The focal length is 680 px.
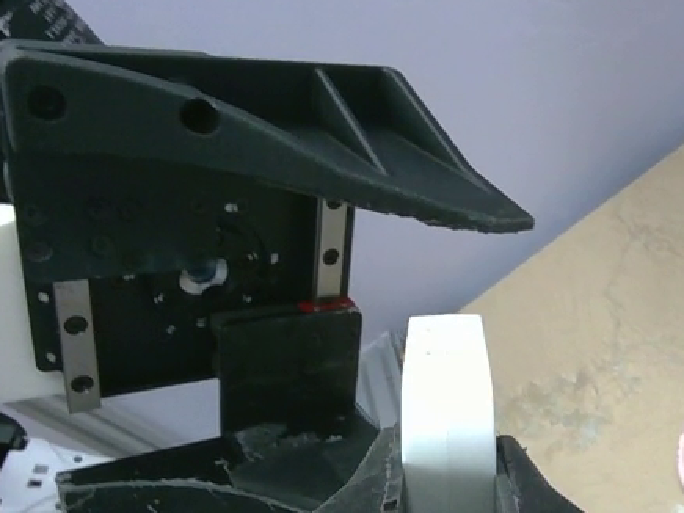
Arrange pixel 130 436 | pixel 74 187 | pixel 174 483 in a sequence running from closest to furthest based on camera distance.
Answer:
pixel 74 187, pixel 174 483, pixel 130 436

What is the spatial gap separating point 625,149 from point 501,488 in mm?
676

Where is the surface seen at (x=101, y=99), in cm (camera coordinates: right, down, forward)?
(-5.3, -3.5, 16.9)

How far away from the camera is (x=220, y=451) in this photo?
22.9 cm

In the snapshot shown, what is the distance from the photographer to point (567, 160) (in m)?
0.695

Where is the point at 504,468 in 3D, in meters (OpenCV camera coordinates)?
(0.025, 0.033, 0.102)

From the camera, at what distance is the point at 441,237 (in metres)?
0.724

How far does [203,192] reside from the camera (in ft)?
0.675

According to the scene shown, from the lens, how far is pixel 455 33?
618 millimetres

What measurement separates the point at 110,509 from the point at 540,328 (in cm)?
50.6

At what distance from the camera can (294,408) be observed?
24.3 centimetres

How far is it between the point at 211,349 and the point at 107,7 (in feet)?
1.453

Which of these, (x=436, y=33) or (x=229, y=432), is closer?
(x=229, y=432)

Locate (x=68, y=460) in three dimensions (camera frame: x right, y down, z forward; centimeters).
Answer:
(-18.8, 14.4, 50.5)

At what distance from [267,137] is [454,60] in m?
0.503

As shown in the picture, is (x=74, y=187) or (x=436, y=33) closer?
(x=74, y=187)

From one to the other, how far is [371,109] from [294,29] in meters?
0.431

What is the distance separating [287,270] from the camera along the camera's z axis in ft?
0.759

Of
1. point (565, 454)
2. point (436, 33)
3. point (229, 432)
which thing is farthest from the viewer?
point (436, 33)

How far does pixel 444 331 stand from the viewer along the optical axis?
139 mm

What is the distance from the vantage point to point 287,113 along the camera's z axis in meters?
0.197

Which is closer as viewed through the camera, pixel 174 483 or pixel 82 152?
pixel 82 152

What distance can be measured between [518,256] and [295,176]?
613mm
